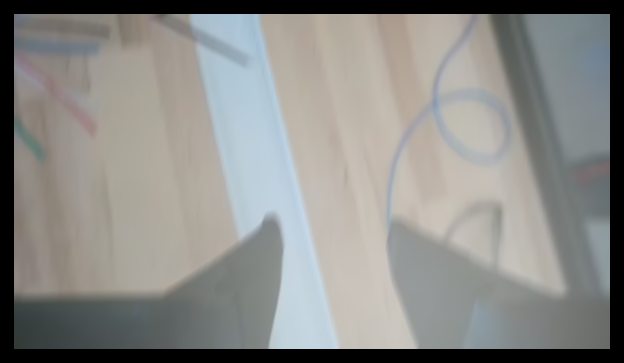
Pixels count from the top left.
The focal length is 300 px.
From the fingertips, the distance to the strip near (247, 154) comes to 14cm.
